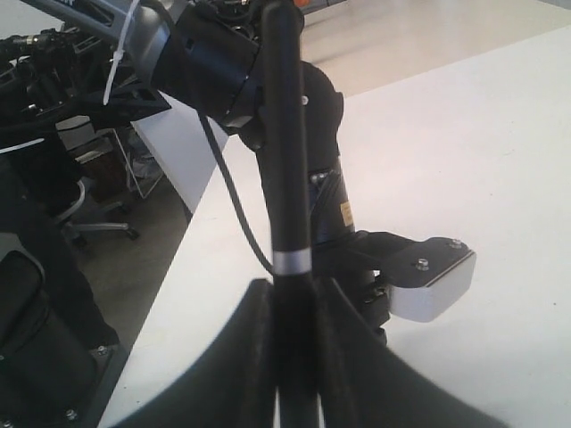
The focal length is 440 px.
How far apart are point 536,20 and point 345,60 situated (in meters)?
0.483

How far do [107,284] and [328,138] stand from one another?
7.337 feet

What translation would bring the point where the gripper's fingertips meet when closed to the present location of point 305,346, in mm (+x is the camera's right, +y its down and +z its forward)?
(3, 1, -19)

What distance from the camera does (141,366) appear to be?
0.466 metres

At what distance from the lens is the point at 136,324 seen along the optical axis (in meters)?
1.885

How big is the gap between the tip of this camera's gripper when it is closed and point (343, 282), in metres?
0.166

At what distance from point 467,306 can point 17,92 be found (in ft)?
4.944

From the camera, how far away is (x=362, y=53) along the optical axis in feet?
4.217

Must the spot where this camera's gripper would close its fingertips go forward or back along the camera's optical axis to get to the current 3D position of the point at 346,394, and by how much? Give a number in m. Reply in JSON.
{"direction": "back", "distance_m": 0.050}

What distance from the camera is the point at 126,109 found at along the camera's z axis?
159.3 cm

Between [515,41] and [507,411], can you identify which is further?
[515,41]

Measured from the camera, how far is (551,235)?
1.379 feet

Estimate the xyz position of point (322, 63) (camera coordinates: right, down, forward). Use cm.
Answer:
(11.6, -40.2, 134.9)

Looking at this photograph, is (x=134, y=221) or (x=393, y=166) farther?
(x=134, y=221)

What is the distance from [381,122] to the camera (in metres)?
0.796

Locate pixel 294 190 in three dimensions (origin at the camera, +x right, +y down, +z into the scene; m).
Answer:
(0.002, -0.001, 0.099)

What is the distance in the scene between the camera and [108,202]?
10.306ft

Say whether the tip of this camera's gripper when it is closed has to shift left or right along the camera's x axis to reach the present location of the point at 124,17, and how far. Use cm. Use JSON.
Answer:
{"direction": "left", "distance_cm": 9.7}

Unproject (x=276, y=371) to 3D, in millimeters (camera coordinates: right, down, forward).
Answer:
(-2, 40, 101)

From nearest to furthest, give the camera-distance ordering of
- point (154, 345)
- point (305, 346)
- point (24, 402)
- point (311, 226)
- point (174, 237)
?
point (305, 346) → point (311, 226) → point (24, 402) → point (154, 345) → point (174, 237)

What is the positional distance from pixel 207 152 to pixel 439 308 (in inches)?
56.20

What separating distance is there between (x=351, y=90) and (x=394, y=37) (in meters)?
0.410

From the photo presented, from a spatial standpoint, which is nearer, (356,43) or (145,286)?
(356,43)

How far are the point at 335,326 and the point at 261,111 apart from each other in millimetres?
207

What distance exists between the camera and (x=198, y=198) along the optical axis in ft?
5.705

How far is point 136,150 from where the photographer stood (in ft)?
10.731

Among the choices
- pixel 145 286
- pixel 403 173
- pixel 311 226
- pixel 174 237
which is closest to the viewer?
pixel 311 226
